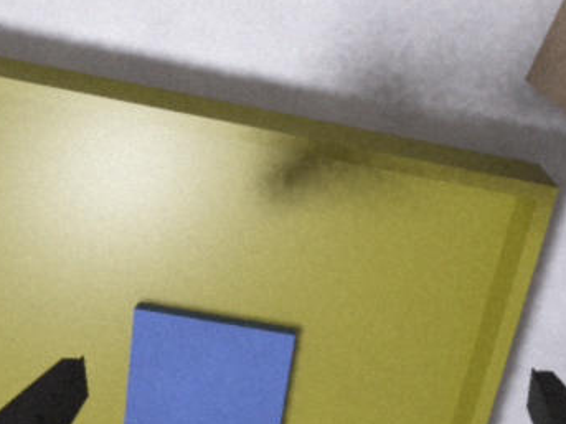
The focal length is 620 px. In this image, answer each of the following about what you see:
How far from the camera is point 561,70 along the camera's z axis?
0.540 ft

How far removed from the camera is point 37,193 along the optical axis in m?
0.23

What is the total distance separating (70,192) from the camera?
0.23 m

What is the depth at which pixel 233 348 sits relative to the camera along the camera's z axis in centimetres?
24.1

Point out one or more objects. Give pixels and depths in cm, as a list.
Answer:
- tile (207,383): 24.8 cm
- tray (144,213): 23.0 cm

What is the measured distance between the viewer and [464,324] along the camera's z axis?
22.9 centimetres

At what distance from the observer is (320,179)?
0.22m

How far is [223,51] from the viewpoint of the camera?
20.7 centimetres
